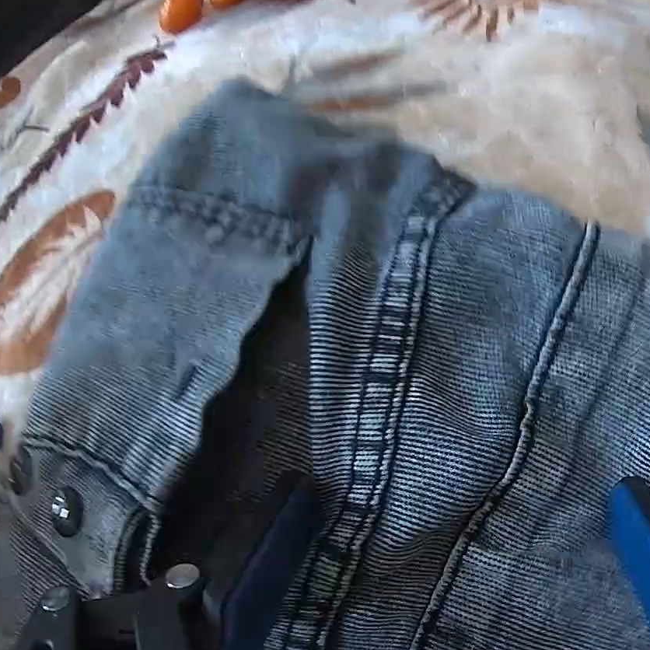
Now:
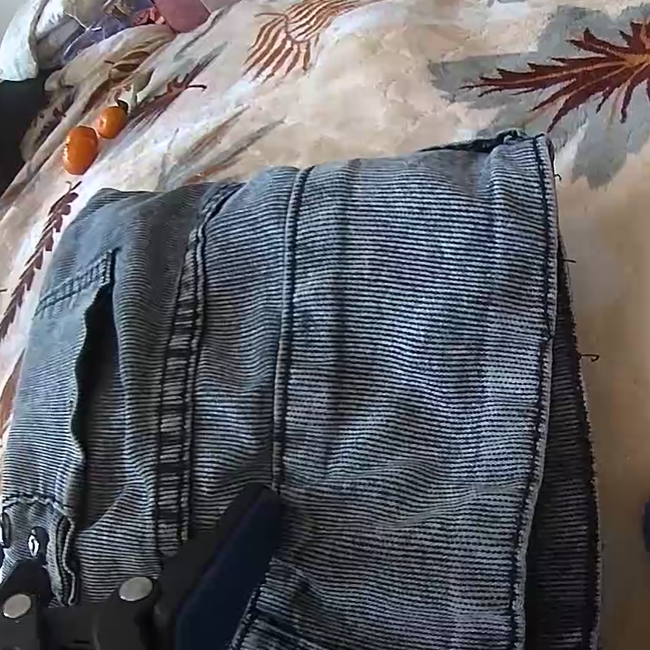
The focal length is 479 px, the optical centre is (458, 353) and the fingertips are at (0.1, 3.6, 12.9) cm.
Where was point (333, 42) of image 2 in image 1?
[542, 33]
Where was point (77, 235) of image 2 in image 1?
[208, 133]
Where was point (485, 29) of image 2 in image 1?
out of view
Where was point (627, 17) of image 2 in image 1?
out of view
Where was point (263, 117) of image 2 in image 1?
[433, 72]
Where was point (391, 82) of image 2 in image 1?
[601, 115]
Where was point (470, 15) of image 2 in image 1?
out of view
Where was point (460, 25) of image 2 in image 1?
out of view
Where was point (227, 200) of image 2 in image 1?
[468, 201]
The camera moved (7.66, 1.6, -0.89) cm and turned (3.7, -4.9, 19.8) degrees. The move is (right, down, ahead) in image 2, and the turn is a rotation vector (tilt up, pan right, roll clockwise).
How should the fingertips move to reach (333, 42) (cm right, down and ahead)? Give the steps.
Same point in image 1: (542, 33)
Lens distortion: too large to triangulate
Depth ≈ 22.7 cm
Right of the camera ≈ -7.2 cm
Down from the camera ≈ -18.0 cm
Offset = (right, down, depth) - fingertips = (-7.2, -18.0, 22.7) - (0.1, 3.6, 12.9) = (-7.3, -21.6, 9.8) cm
Between the fingers? no
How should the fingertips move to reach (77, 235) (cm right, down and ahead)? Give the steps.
Same point in image 1: (208, 133)
Lens distortion: too large to triangulate
Depth ≈ 16.1 cm
Right of the camera ≈ -17.3 cm
Down from the camera ≈ -5.4 cm
Offset = (right, down, depth) - fingertips = (-17.3, -5.4, 16.1) - (0.1, 3.6, 12.9) = (-17.4, -9.0, 3.2) cm
Between the fingers? no
